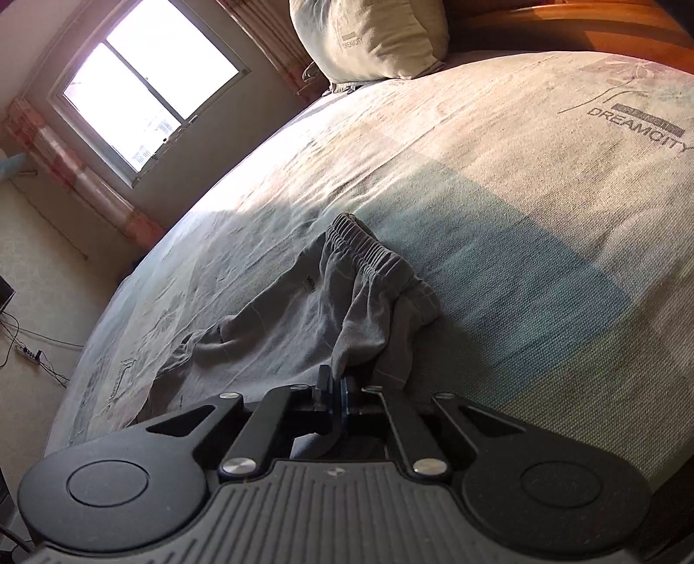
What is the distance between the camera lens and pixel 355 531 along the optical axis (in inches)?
1.61

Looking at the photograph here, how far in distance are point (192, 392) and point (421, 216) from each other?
0.879ft

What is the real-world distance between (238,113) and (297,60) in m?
0.63

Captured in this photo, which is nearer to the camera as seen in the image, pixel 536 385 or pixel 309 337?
pixel 536 385

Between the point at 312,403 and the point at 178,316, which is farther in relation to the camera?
the point at 178,316

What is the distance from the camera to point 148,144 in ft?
7.31

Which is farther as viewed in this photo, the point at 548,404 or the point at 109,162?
the point at 109,162

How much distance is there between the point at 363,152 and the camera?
424 mm

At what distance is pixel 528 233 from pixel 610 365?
0.307 feet

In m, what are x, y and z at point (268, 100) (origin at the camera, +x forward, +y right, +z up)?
(2.124, -0.524, 1.527)

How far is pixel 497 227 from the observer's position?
0.597ft

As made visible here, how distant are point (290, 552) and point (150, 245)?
289.1 cm

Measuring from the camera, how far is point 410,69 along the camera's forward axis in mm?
536

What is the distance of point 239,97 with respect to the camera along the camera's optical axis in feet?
6.81

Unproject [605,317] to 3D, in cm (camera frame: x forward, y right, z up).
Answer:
(10.7, 12.0, -0.9)

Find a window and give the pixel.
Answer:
[147,93]

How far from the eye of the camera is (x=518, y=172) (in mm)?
195

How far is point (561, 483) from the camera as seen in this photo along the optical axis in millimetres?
43
